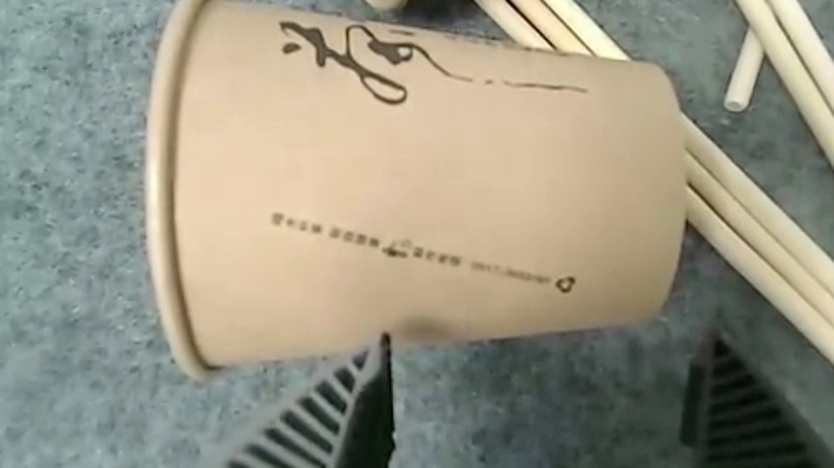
(1) Could you tell me how long the cup at 357,181 is in the real world? Roughly is fine.
Solution: 9 cm
(2) Estimate the cup at 357,181's real width, not how big it looks in the image. Roughly is fine.
Solution: 6 cm
